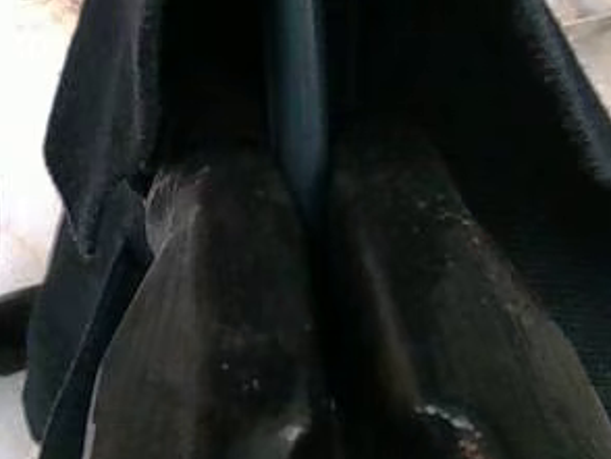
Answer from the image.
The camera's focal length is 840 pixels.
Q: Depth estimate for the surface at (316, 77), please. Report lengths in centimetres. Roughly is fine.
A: 8cm.
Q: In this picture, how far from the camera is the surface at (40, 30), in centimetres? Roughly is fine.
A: 83cm.
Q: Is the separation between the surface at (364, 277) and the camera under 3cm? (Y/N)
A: N.
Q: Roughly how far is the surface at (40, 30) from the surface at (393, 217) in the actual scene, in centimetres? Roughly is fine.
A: 83cm.
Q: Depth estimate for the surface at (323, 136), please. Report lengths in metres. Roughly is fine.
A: 0.08m.
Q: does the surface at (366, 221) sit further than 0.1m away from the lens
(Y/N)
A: N.
